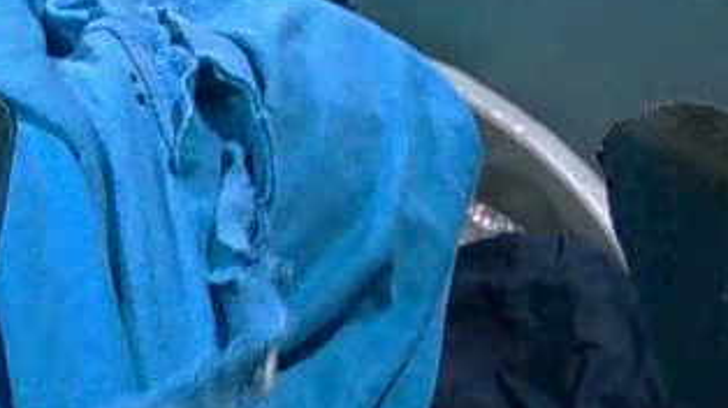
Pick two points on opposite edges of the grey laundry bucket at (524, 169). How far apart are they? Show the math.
Real size ≈ 3.5 cm
Edge pixels: (496, 207), (552, 133)
Size in the image = sqrt((552 - 496)^2 + (207 - 133)^2) = 93 px
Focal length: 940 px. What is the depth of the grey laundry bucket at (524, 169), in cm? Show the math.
Depth = focal length * real size / size in the image = 940 * 3.5 / 93 = 35.4 cm
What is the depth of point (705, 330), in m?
0.09
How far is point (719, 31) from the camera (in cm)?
34.6
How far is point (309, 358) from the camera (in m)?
0.26
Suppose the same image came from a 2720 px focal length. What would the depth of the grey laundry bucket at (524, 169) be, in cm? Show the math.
Depth = focal length * real size / size in the image = 2720 * 3.5 / 93 = 102.4 cm
